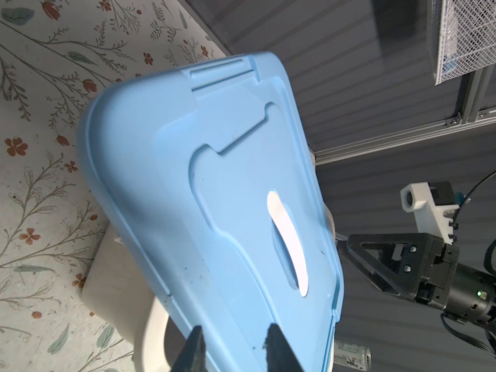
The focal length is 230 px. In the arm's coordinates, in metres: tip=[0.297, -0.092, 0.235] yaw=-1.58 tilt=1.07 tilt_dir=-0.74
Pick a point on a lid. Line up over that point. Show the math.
Lid: pixel (199, 170)
Where the gripper would land: (58, 298)
Gap right in the picture: about 0.002 m
Gap up in the picture: about 0.077 m
Picture right, in the arm's axes = (cos(yaw), sin(yaw)) = (cos(-1.58), sin(-1.58)) = (-0.009, -1.000)
Picture up, in the arm's axes = (-sin(yaw), cos(yaw)) = (1.000, -0.009)
Move = gap right * picture right + gap up * picture up = 0.002 * (-0.009, -1.000) + 0.077 * (1.000, -0.009) = (0.077, -0.003) m
New position = tip + move = (0.297, -0.092) + (0.077, -0.003) = (0.374, -0.095) m
Length of the move = sqrt(0.077^2 + (-0.003)^2) = 0.077 m
Lined up to begin with (within 0.02 m)? 0.077 >= 0.02, so no
